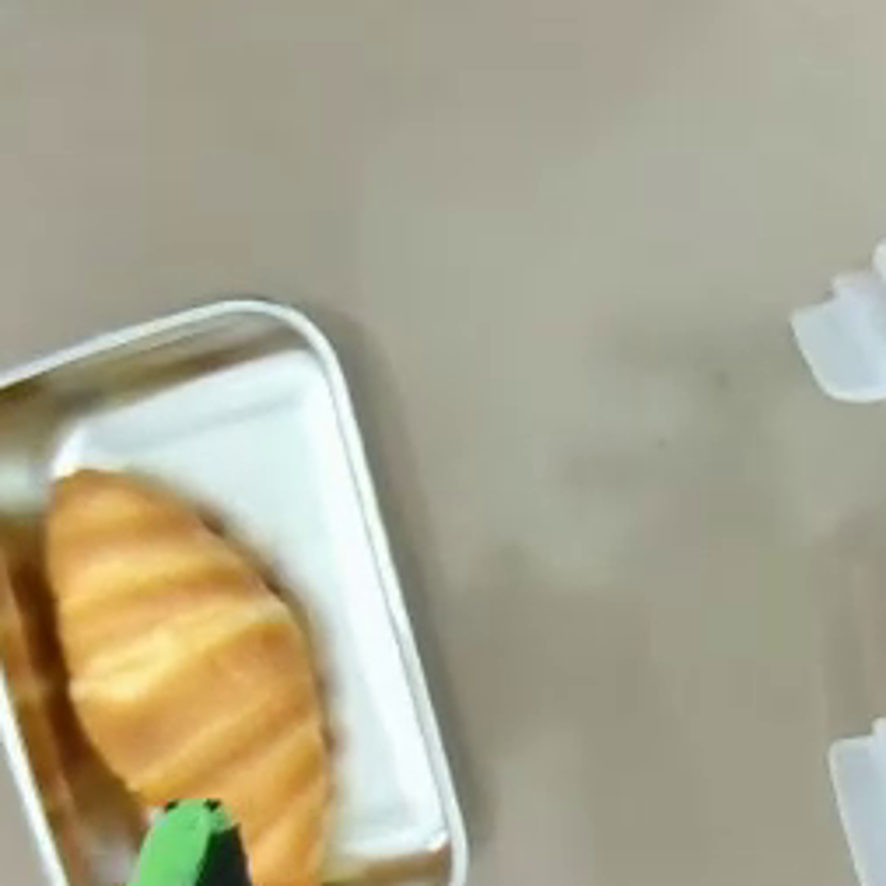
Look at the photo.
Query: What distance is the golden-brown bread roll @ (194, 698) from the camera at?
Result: 34.6cm
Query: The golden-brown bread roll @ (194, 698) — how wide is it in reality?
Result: 7.0cm
